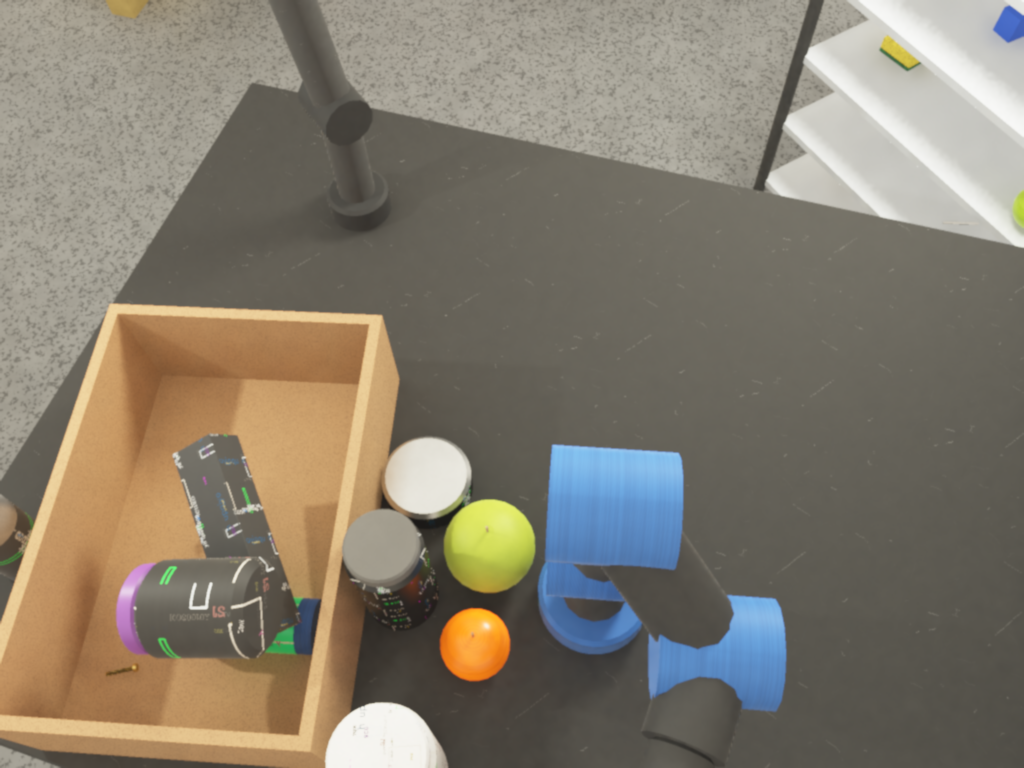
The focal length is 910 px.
- Which would the camera see as farther away: the jar located at (391, 569) or the can?
- The can.
- What is the Euclidean distance between the can located at (427, 481) and the jar located at (391, 569)?
- About 6.3 in.
- For my lab report, what is the width of the jar located at (391, 569)?
- About 2.4 in.
- What depth would a depth sensor at the camera report for the box?
- About 29.9 in.
